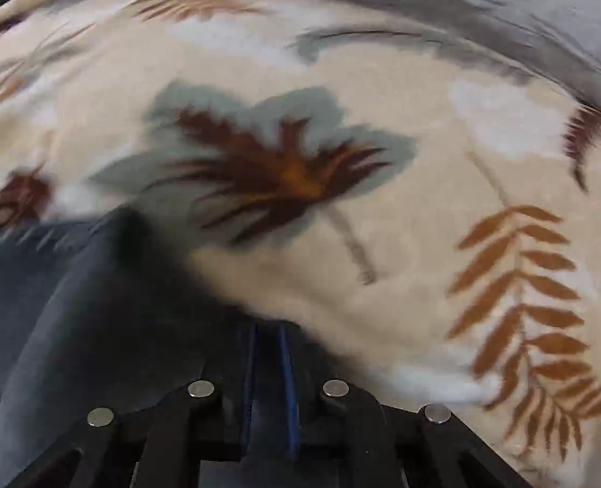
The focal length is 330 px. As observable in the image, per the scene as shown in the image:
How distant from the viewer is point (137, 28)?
0.209 m

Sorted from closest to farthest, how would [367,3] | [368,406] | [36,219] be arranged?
[368,406], [36,219], [367,3]

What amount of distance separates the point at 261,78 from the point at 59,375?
189 mm

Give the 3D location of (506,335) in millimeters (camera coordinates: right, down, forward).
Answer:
(98, 43, 129)

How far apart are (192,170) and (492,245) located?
6.16 inches

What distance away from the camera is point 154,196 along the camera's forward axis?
14.1 centimetres

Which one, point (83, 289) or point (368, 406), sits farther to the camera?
point (83, 289)

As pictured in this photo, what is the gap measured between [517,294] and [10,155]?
301mm

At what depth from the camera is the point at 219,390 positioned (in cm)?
7.6

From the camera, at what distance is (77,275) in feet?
0.340

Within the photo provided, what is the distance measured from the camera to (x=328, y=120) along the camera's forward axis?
174mm

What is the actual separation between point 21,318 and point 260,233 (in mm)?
118

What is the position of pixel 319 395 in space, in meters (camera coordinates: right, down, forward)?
(0.006, 0.038, 0.078)

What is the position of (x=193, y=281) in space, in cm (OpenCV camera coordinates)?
(-4.3, 1.5, 12.6)

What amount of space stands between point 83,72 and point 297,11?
0.606 feet

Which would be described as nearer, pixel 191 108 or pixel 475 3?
pixel 191 108

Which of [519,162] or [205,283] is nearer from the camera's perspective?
[205,283]

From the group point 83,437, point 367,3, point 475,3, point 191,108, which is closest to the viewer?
point 83,437

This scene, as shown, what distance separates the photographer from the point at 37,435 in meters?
0.070

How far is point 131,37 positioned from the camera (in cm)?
20.2

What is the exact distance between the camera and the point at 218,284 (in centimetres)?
12.7

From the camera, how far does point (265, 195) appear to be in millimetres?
148

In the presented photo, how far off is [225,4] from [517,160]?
10.61 inches
